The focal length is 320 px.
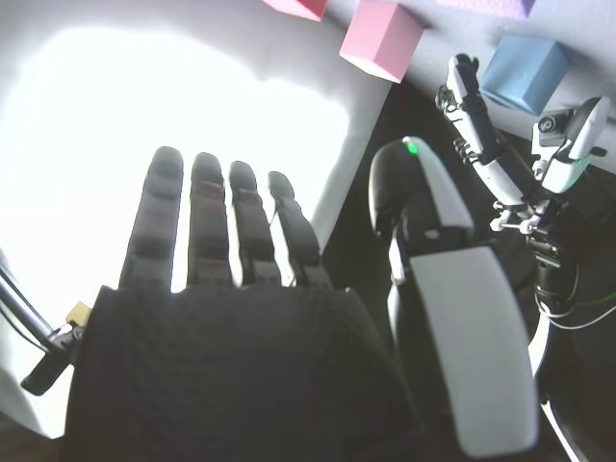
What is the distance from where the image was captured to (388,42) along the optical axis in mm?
365

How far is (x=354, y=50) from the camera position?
15.05 inches
